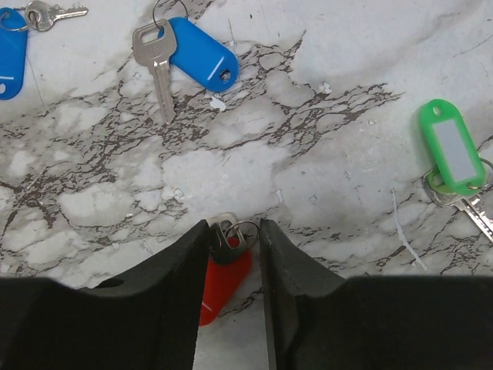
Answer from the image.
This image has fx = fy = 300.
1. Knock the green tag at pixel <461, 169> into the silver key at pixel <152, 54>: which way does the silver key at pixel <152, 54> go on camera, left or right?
Left
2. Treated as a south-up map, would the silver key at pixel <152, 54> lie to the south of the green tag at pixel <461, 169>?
Yes
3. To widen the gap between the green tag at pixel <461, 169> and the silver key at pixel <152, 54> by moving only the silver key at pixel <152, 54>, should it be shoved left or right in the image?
Left
